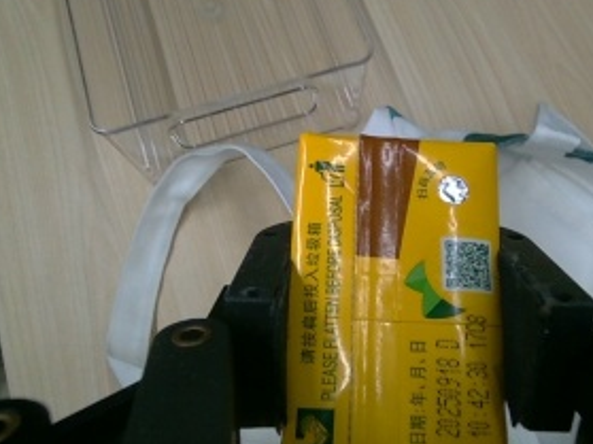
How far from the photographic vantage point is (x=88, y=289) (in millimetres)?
301

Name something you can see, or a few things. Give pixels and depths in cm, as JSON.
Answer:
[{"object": "carton", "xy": [392, 296], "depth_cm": 7.2}]

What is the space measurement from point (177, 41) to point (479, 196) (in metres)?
0.33

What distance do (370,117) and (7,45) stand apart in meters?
0.27

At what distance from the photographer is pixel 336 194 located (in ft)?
0.26

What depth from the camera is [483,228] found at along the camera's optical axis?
7.4 cm

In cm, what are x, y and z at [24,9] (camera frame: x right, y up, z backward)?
(-20.3, 15.9, -36.6)

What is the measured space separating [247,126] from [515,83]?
0.20 m

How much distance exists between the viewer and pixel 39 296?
30.2 cm

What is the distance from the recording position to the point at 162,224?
11.88 inches

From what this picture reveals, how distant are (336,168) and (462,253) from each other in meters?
0.03

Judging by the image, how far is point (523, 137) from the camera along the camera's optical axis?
231 millimetres

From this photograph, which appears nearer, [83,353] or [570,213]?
[570,213]

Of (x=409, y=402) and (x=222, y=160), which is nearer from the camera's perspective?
(x=409, y=402)

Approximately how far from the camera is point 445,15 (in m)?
0.35

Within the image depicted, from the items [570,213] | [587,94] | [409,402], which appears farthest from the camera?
[587,94]

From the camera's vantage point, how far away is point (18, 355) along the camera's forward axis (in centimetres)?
29.2

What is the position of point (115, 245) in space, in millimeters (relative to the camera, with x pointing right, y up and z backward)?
(-115, -15, -308)
